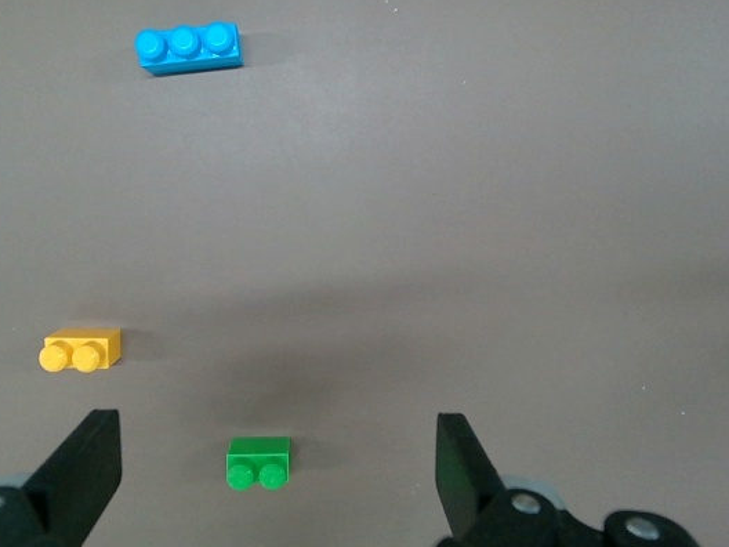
Q: Suppose I flip the picture like a mirror. Where does the yellow block at pixel (87, 350) land relative to the green two-stud block at pixel (257, 457): right or left?
A: right
B: left
A: A
Q: After turning the image 90 degrees counterclockwise, is the green two-stud block at pixel (257, 457) above or below the yellow block at pixel (87, 350)?
A: below
B: above
A: B
Q: With scissors working down from the picture's top, which of the yellow block at pixel (87, 350) or the longer blue block at pixel (182, 49) do they reach first?
A: the longer blue block
B: the yellow block
A: A
